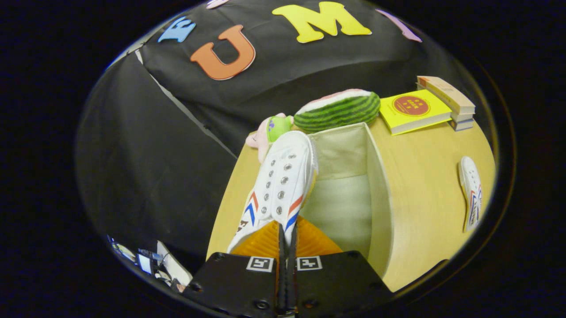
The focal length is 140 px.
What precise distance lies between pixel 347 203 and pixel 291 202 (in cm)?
21.2

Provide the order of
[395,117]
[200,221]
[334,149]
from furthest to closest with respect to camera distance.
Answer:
[200,221] → [395,117] → [334,149]

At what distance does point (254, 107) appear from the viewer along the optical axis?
25.61 inches

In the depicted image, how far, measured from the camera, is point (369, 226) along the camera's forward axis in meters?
0.22

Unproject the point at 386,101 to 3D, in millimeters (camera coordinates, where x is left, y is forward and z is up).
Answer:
(-369, 386, 254)

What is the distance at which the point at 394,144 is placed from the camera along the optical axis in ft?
1.06

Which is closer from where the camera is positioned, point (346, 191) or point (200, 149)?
point (346, 191)

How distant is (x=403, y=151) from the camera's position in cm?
29.4

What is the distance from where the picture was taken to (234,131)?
0.78m

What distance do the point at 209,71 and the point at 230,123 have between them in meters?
0.37

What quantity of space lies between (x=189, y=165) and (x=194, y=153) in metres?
0.09

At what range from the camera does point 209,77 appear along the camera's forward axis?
1.665 feet

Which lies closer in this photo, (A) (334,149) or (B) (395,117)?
(A) (334,149)

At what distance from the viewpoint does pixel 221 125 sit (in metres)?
0.74

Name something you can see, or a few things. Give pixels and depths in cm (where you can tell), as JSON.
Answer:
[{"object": "watermelon toy", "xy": [338, 110], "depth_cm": 34.9}, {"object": "open box", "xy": [376, 194]}]

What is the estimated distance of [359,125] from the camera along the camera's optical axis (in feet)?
0.73

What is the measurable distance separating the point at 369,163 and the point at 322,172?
0.389ft

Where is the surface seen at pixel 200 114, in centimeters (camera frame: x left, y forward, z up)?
(52.3, 69.6, 31.9)
